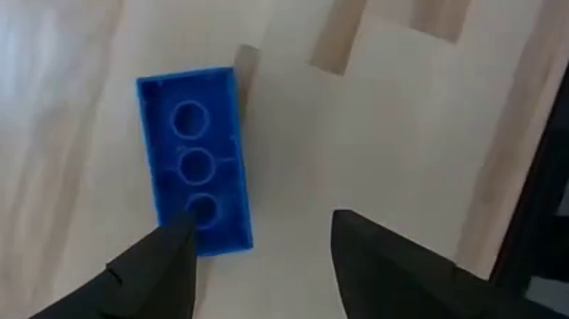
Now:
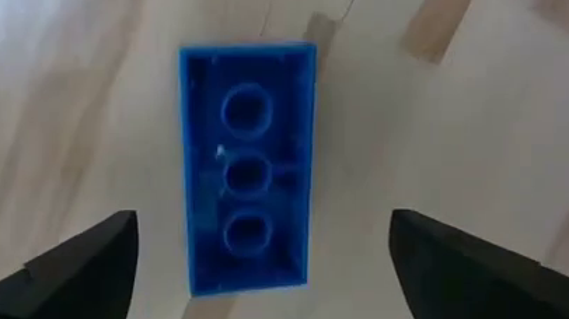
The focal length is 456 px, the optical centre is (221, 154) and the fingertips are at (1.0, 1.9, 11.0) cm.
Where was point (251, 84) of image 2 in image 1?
[190, 99]
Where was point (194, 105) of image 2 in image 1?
[149, 118]
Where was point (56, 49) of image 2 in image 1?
[52, 91]
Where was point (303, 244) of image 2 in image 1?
[246, 217]
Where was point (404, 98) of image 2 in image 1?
[320, 102]
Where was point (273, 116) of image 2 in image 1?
[210, 121]
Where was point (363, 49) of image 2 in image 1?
[283, 68]
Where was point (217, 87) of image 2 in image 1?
[166, 103]
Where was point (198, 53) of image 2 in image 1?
[148, 80]
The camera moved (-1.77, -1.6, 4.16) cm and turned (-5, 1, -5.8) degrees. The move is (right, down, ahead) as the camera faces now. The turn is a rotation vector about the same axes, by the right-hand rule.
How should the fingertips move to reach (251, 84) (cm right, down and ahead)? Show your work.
In image 1: (190, 99)
Lens distortion: small
With the camera's turn undone = (190, 99) rotated by (5, -1, 5.8) degrees = (189, 55)
Parallax in x = 189 - 251 = -62 px
Pixels from centre = 189 - 221 = -32 px
Depth = (focal length × move right - pixels from centre × move ahead) / parallax = (456 × (-1.77) - (-32) × 4.16) / (-62) = (-807.12 - (-133.12)) / (-62) = -674 / (-62) = 10.9 cm
Right of the camera = (x - centre x) × depth / focal length = (251 - 221) × 10.9 / 456 = 0.7 cm
Down from the camera = (y - centre y) × depth / focal length = (84 - 154) × 10.9 / 456 = -1.7 cm
Offset = (right, down, depth) - fingertips = (0.7, -1.7, 10.9) - (1.0, 1.9, 11.0) = (-0.3, -3.6, -0.1) cm
Between the fingers? no
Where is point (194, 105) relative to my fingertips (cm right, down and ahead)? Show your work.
In image 1: (149, 118)
Lens distortion: small
With the camera's turn undone = (149, 118) rotated by (5, -1, 5.8) degrees = (146, 70)
Parallax in x = 146 - 194 = -48 px
Pixels from centre = 146 - 221 = -75 px
Depth = (focal length × move right - pixels from centre × move ahead) / parallax = (456 × (-1.77) - (-75) × 4.16) / (-48) = (-807.12 - (-312)) / (-48) = -495.12 / (-48) = 10.3 cm
Right of the camera = (x - centre x) × depth / focal length = (194 - 221) × 10.3 / 456 = -0.6 cm
Down from the camera = (y - centre y) × depth / focal length = (105 - 154) × 10.3 / 456 = -1.1 cm
Offset = (right, down, depth) - fingertips = (-0.6, -1.1, 10.3) - (1.0, 1.9, 11.0) = (-1.6, -3.0, -0.7) cm
Between the fingers? no
